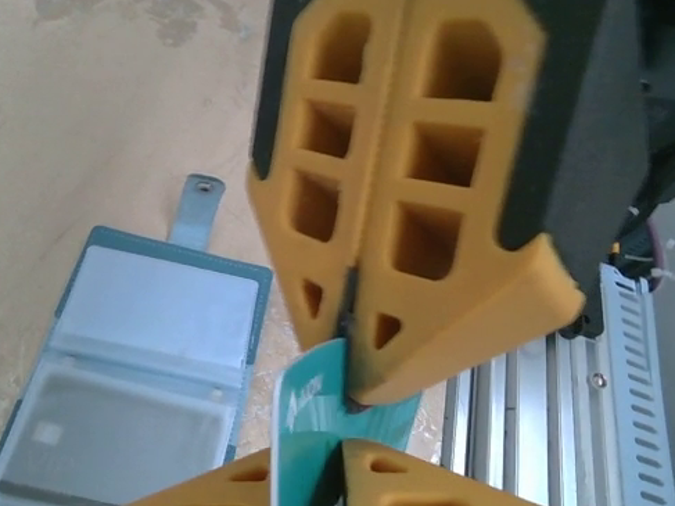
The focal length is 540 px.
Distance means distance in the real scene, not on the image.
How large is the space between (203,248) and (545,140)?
0.877 ft

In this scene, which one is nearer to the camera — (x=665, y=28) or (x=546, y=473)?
(x=665, y=28)

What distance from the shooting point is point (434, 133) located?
0.076 metres

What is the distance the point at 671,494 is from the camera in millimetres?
338

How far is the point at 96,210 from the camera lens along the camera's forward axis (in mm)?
306

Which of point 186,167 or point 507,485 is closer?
point 507,485

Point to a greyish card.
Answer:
(106,444)

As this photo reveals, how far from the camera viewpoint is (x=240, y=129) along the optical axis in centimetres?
37.2

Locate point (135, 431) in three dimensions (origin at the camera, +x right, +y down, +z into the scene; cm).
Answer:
(-9.5, 8.4, 24.6)

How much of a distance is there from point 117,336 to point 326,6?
228 millimetres

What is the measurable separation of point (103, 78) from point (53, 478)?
254mm

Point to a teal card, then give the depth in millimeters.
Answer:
(312, 412), 74 millimeters

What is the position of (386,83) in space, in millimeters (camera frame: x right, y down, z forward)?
(7, -24, 77)

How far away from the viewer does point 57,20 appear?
36.7 cm

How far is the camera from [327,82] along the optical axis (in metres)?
0.083

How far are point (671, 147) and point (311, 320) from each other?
0.982 ft

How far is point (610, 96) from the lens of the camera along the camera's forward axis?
2.69 inches

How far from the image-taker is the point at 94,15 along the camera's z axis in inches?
15.00

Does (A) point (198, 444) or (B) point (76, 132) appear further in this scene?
(B) point (76, 132)
